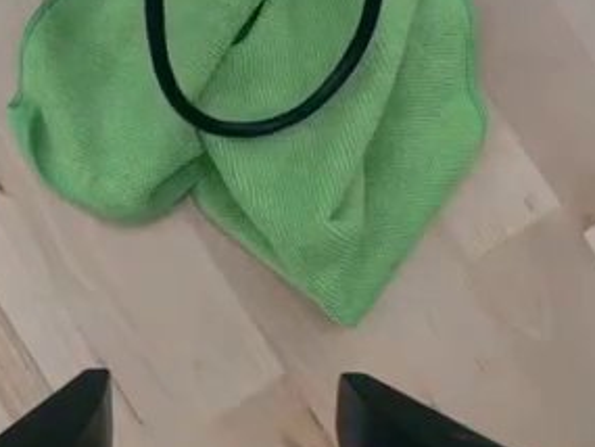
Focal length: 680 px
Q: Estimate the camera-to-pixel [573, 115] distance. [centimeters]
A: The distance from the camera to pixel [573, 115] is 33.1 centimetres.
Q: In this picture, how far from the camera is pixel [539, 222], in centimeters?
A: The camera is separated from pixel [539, 222] by 32.4 centimetres.
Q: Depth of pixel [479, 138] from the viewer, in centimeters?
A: Pixel [479, 138] sits 31.8 centimetres from the camera.
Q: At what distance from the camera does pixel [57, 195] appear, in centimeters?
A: The estimated depth of pixel [57, 195] from the camera is 30.3 centimetres.
